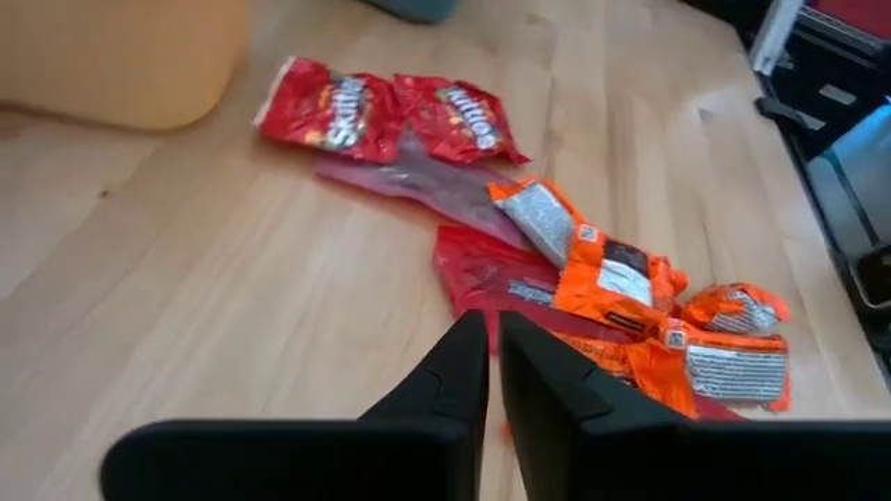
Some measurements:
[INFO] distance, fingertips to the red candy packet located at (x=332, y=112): 17.3 cm
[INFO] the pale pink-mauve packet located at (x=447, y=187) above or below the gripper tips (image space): above
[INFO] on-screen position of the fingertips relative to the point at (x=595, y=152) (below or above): below
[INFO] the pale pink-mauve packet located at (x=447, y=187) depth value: 24.1 cm
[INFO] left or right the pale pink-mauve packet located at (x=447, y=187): left
